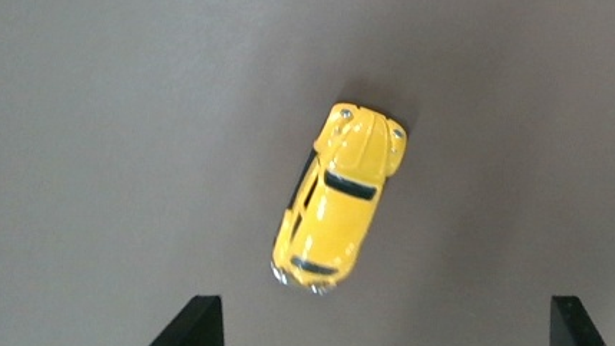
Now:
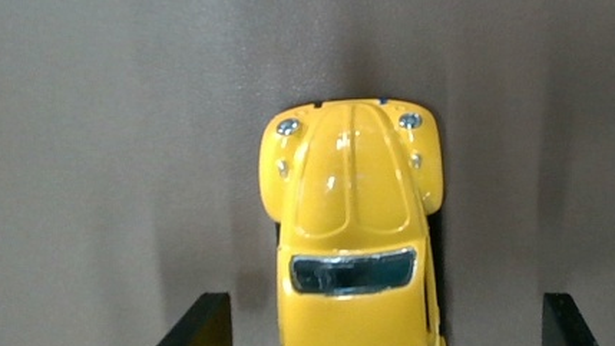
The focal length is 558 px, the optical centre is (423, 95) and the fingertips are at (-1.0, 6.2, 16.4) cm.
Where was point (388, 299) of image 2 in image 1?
[359, 203]
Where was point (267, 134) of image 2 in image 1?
[333, 111]
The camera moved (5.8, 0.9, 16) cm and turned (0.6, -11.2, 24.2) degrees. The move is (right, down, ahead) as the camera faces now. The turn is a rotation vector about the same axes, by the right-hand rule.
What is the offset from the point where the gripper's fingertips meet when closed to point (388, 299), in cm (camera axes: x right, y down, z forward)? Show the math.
In image 1: (359, 203)
Lens distortion: small
With the camera's turn undone = (359, 203) rotated by (-0.6, 11.2, -24.2) degrees = (517, 203)
Parallax in x = 517 - 388 = 129 px
Pixels from centre = 517 - 423 = 94 px
Depth = (focal length * move right - pixels from centre * move ahead) / parallax = (558 * 5.8 - 94 * 16) / 129 = (3236.4 - 1504) / 129 = 1732.4 / 129 = 13.4 cm
Right of the camera = (x - centre x) * depth / focal length = (388 - 423) * 13.4 / 558 = -0.8 cm
Down from the camera = (y - centre y) * depth / focal length = (299 - 95) * 13.4 / 558 = 4.9 cm
Offset = (right, down, depth) - fingertips = (-0.8, 4.9, 13.4) - (-1.0, 6.2, 16.4) = (0.2, -1.3, -3.0) cm
Would closing now pinch that exact spot? maybe
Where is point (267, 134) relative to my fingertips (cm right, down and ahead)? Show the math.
In image 1: (333, 111)
Lens distortion: small
With the camera's turn undone = (333, 111) rotated by (-0.6, 11.2, -24.2) degrees = (455, 129)
Parallax in x = 455 - 267 = 188 px
Pixels from centre = 455 - 423 = 32 px
Depth = (focal length * move right - pixels from centre * move ahead) / parallax = (558 * 5.8 - 32 * 16) / 188 = (3236.4 - 512) / 188 = 2724.4 / 188 = 14.5 cm
Right of the camera = (x - centre x) * depth / focal length = (267 - 423) * 14.5 / 558 = -4.1 cm
Down from the camera = (y - centre y) * depth / focal length = (134 - 95) * 14.5 / 558 = 1.0 cm
Offset = (right, down, depth) - fingertips = (-4.1, 1.0, 14.5) - (-1.0, 6.2, 16.4) = (-3.1, -5.2, -1.9) cm
Would closing now pinch that exact spot? no
